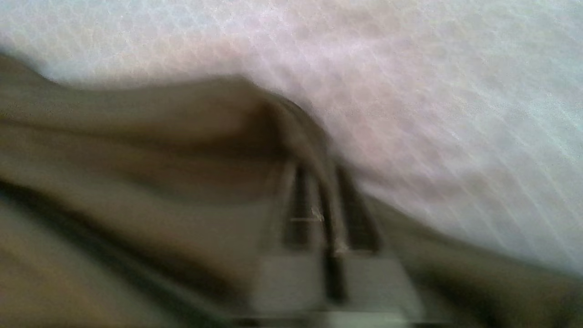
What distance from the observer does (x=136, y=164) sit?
0.157 m

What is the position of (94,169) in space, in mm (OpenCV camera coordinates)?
(-108, 2, 157)

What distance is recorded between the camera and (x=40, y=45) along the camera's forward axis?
0.474 feet

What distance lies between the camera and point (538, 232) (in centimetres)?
10.5

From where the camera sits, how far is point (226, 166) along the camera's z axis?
0.152 metres

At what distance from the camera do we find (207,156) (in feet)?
0.502

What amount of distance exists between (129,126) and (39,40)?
61 mm

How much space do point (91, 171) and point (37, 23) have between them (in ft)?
0.248

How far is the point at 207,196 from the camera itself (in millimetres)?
151

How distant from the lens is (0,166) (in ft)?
0.526

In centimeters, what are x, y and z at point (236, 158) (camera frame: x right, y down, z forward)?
(-2.9, -0.4, 15.1)

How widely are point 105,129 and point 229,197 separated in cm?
7.1

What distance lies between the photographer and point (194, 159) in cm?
15.5

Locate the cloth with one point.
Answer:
(181, 151)
